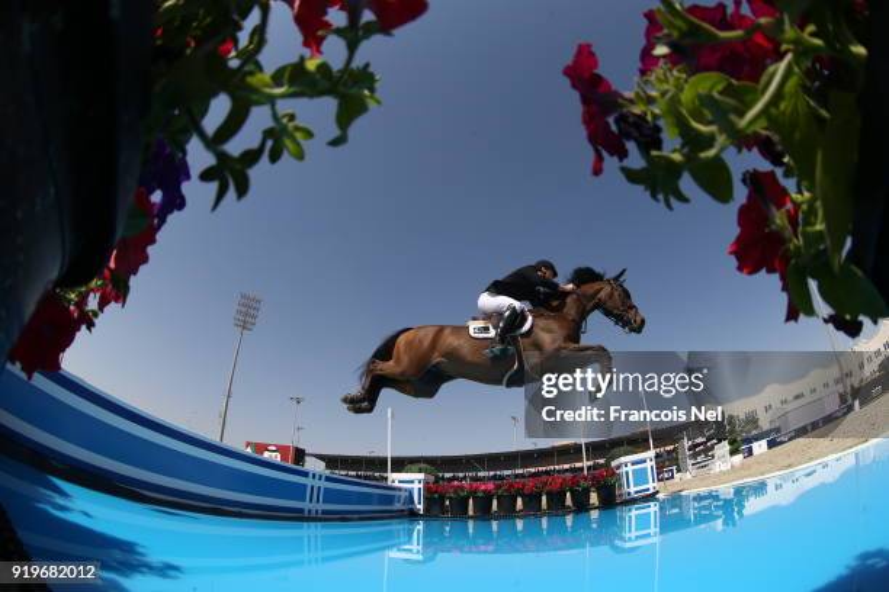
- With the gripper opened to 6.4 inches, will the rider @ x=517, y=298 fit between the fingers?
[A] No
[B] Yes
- A
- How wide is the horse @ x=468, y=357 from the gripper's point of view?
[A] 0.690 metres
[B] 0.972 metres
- A
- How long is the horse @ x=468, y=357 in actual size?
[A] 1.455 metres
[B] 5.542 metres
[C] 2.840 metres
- C
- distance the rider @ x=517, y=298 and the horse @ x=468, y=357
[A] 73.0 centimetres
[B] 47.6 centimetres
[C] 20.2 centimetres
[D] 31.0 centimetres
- A
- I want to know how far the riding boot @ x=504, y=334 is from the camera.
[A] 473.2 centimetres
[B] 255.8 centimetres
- A
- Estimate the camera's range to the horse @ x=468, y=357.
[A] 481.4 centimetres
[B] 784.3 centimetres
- A
